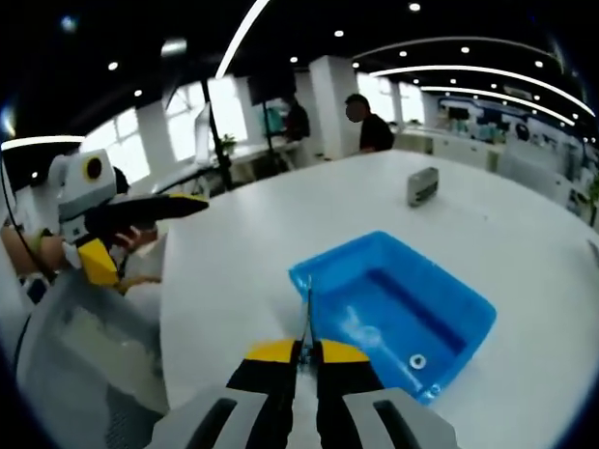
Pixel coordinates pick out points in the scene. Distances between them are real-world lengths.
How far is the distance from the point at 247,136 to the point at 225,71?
5.112 feet

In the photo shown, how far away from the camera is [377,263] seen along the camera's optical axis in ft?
0.796

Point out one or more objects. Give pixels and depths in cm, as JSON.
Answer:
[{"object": "single washer", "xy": [415, 362], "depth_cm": 12.7}]

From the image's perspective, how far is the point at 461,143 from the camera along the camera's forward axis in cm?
165.2

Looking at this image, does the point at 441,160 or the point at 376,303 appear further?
the point at 441,160

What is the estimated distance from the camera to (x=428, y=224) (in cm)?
32.3

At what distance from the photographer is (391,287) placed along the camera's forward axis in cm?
21.4

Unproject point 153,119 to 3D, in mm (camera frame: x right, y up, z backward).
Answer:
(-2823, 2099, -2828)

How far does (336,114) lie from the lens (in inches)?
129.85

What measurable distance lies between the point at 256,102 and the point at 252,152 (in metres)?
0.611

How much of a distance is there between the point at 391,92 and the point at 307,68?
243.9 cm

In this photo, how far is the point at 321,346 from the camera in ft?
0.289

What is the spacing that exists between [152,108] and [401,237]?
4.526 metres

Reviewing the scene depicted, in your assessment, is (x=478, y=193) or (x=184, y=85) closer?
(x=478, y=193)

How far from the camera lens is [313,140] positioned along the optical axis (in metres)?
4.288

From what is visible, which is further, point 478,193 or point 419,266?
point 478,193

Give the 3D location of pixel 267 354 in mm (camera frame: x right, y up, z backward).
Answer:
(-15, -57, -77)

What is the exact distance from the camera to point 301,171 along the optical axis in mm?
790
